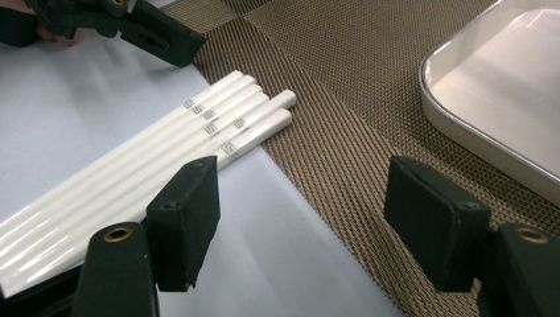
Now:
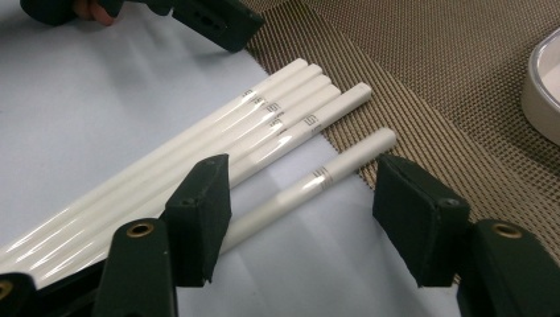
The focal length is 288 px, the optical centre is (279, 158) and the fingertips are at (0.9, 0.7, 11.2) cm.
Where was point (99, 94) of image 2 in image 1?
[59, 108]
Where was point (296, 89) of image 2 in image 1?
[230, 97]
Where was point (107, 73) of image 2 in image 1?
[67, 89]
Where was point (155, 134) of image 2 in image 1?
[107, 141]
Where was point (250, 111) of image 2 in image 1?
[189, 118]
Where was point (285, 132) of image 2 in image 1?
[218, 135]
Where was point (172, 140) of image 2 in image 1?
[120, 146]
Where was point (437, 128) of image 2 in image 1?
[352, 127]
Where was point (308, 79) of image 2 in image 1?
[241, 88]
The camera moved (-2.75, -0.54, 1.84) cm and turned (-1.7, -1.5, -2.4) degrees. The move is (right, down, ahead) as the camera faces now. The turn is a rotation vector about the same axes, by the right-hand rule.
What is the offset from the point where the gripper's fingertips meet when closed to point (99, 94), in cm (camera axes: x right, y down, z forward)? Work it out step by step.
Match in image 1: (59, 108)
Lens distortion: small
With the camera's turn undone = (59, 108) rotated by (1.7, 1.5, 2.4) degrees = (72, 91)
Parallax in x = 72 - 99 = -27 px
Pixels from centre = 72 - 279 = -207 px
Depth = (focal length * move right - pixels from centre * move ahead) / parallax = (288 * (-2.75) - (-207) * 1.84) / (-27) = (-792 - (-380.88)) / (-27) = -411.12 / (-27) = 15.2 cm
Right of the camera = (x - centre x) * depth / focal length = (99 - 279) * 15.2 / 288 = -9.5 cm
Down from the camera = (y - centre y) * depth / focal length = (94 - 158) * 15.2 / 288 = -3.4 cm
Offset = (right, down, depth) - fingertips = (-9.5, -3.4, 15.2) - (0.9, 0.7, 11.2) = (-10.4, -4.1, 4.0) cm
Between the fingers? no
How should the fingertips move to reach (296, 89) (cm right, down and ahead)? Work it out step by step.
Match in image 1: (230, 97)
Lens distortion: small
With the camera's turn undone = (230, 97) rotated by (1.7, 1.5, 2.4) degrees = (240, 86)
Parallax in x = 240 - 296 = -56 px
Pixels from centre = 240 - 279 = -39 px
Depth = (focal length * move right - pixels from centre * move ahead) / parallax = (288 * (-2.75) - (-39) * 1.84) / (-56) = (-792 - (-71.76)) / (-56) = -720.24 / (-56) = 12.9 cm
Right of the camera = (x - centre x) * depth / focal length = (296 - 279) * 12.9 / 288 = 0.8 cm
Down from the camera = (y - centre y) * depth / focal length = (89 - 158) * 12.9 / 288 = -3.1 cm
Offset = (right, down, depth) - fingertips = (0.8, -3.1, 12.9) - (0.9, 0.7, 11.2) = (-0.1, -3.8, 1.7) cm
Between the fingers? no
